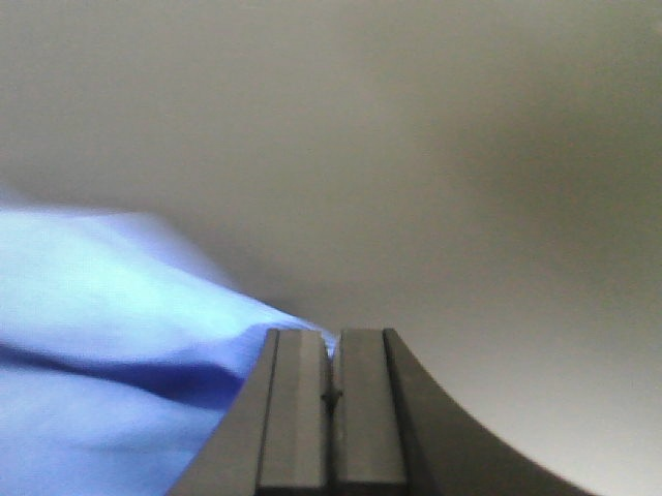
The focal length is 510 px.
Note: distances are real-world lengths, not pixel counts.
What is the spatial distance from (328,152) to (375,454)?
5.37 inches

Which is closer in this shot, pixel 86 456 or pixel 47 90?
pixel 86 456

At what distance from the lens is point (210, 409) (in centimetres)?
19.1

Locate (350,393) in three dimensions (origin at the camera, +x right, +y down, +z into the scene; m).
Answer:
(0.003, 0.028, 0.090)

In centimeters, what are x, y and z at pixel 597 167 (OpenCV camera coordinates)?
(10.9, -2.6, 21.1)

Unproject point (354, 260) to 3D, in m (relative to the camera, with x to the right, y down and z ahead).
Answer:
(0.008, 0.011, 0.182)

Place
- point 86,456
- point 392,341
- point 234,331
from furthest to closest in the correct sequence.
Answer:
point 234,331 > point 86,456 > point 392,341

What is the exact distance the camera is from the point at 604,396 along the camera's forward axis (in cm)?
17.5

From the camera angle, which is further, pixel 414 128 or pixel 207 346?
pixel 414 128

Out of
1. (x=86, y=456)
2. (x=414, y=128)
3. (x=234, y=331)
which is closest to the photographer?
(x=86, y=456)

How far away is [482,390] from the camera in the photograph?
17.1 centimetres

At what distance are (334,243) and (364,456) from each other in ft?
0.363

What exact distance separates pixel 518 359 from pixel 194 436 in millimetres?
117

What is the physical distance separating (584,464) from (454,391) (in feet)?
0.151

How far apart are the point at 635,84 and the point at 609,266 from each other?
0.304ft

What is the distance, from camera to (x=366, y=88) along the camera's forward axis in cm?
21.2

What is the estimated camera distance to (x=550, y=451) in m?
0.167

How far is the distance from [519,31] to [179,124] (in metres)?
0.156

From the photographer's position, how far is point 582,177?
208mm

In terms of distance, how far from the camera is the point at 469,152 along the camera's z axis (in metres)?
0.206

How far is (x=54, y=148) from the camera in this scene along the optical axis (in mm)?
185

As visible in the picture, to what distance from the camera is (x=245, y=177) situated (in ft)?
0.623

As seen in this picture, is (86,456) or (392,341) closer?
(392,341)
